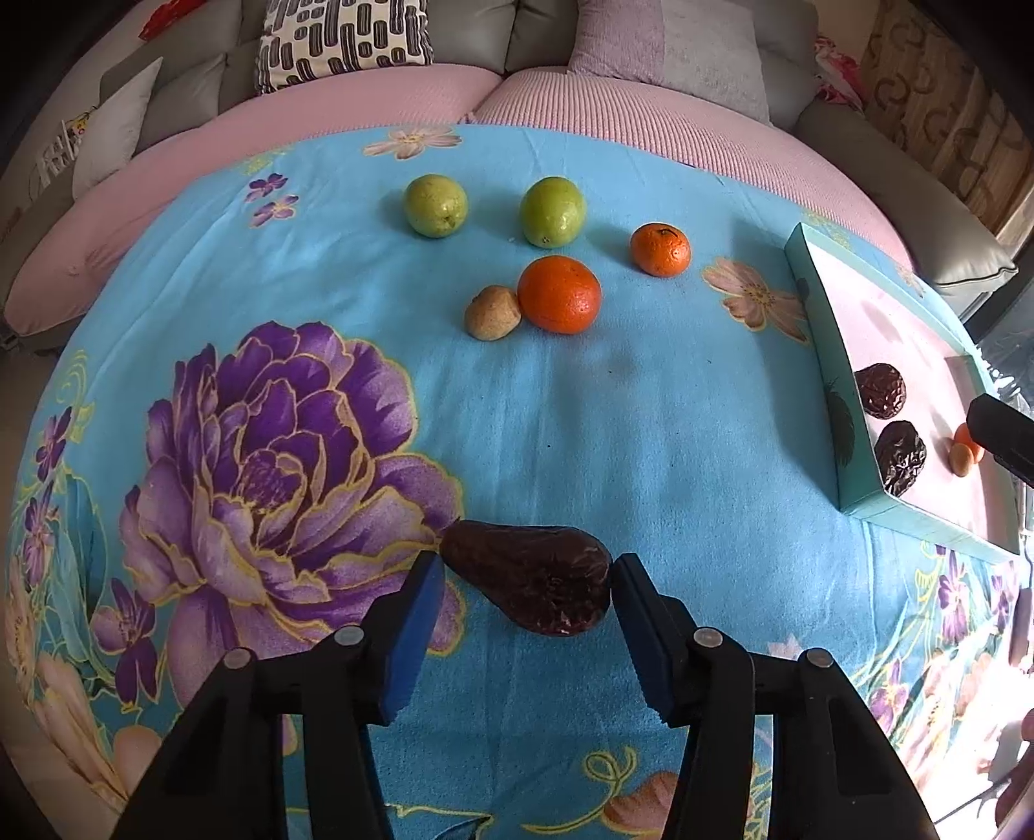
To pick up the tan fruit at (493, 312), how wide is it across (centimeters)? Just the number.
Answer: 2.5
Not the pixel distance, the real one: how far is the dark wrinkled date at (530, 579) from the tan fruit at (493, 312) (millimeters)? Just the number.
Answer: 112
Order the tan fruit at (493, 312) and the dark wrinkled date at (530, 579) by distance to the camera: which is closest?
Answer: dark wrinkled date
